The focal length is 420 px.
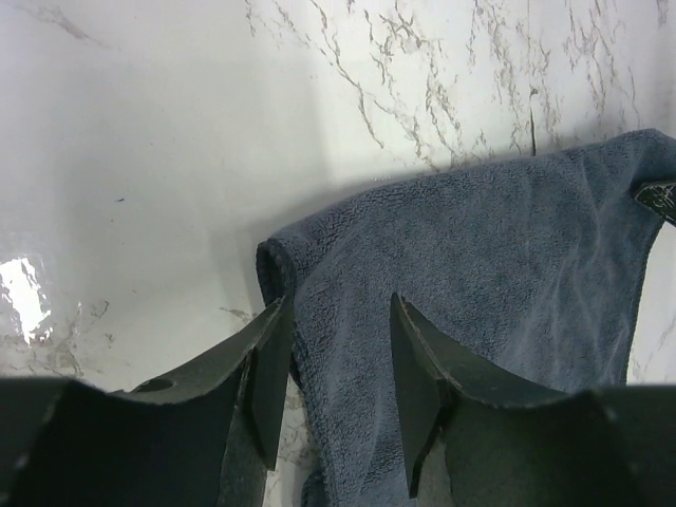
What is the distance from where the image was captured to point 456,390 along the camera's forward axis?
0.069 meters

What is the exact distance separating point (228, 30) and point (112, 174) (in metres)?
0.067

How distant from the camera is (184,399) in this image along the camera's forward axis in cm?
6.0

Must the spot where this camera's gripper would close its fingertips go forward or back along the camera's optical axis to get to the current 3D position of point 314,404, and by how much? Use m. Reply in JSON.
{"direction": "forward", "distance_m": 0.021}

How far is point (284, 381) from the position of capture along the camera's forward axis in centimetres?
12.6

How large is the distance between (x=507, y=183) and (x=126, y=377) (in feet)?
0.653

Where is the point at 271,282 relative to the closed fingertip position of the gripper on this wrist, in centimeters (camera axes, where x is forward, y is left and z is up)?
(1.8, 2.7, 0.8)

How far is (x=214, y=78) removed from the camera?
5.95 inches

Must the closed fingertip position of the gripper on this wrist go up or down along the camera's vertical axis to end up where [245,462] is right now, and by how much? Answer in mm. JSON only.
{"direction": "down", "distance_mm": 21}

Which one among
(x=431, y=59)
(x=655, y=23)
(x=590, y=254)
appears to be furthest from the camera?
(x=655, y=23)

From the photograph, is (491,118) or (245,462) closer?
(245,462)

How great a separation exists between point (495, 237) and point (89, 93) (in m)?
0.197

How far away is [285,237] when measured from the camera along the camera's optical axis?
0.523 ft

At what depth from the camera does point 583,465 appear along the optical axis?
0.115ft

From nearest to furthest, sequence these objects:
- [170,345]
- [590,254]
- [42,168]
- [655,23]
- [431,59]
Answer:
[42,168] → [170,345] → [431,59] → [590,254] → [655,23]

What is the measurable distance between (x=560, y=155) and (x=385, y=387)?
0.540 feet

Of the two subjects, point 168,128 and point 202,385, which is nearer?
point 202,385

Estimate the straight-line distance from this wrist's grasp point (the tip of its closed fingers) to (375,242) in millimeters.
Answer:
49

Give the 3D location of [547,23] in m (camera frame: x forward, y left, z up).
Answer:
(0.237, -0.118, 0.134)

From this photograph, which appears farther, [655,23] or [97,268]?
[655,23]

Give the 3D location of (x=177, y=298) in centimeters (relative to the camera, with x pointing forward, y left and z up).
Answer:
(15.7, 6.3, -1.6)

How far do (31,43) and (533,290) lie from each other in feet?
0.842

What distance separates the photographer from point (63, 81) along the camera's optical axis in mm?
129

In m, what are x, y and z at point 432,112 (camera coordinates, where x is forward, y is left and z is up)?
(0.205, -0.044, 0.071)

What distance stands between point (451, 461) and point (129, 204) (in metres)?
0.131

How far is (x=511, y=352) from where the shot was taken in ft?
0.823

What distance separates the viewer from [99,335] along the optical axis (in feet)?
0.478
